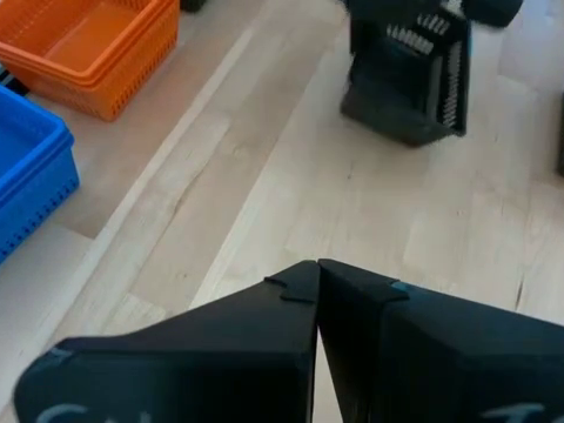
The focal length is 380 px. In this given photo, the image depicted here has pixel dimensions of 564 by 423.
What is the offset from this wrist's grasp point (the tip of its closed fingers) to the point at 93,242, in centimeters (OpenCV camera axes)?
(-16.2, 0.5, 19.5)

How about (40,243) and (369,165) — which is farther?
(369,165)

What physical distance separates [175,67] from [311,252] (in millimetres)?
256

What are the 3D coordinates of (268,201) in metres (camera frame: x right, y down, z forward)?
(-0.012, -0.009, 0.339)

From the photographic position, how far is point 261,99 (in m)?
0.40

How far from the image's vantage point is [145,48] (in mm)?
367

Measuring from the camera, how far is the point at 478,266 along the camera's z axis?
1.065ft

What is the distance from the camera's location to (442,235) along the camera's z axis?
0.34m

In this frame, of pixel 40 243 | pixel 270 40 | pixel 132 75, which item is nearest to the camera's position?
pixel 40 243

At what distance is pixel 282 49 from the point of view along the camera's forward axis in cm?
44.6

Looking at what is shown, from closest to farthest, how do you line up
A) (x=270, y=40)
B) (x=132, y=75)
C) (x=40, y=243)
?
(x=40, y=243) → (x=132, y=75) → (x=270, y=40)

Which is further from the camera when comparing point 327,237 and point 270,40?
point 270,40

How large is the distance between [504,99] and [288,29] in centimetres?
26.7

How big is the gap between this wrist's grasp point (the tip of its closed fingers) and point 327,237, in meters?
0.22

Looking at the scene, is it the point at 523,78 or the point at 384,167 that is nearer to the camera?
the point at 384,167

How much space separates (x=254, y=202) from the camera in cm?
33.7

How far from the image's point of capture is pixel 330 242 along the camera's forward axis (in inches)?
12.72

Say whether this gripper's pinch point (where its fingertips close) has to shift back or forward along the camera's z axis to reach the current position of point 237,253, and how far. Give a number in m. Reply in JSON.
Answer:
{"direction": "forward", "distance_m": 0.201}

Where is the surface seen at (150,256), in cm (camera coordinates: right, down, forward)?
(-10.5, 3.6, 30.3)

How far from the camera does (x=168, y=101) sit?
38.8cm

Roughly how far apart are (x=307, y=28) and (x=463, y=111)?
22.7 centimetres

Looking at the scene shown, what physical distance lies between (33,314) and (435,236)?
1.070 feet

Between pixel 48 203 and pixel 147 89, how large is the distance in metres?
0.16

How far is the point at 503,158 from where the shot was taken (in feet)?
1.28

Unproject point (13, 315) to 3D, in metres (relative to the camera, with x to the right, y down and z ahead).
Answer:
(-0.193, 0.075, 0.270)

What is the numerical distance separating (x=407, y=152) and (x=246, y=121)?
0.17 m

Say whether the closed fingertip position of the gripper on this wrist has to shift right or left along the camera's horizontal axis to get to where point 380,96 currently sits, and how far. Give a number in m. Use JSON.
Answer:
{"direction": "right", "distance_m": 0.080}
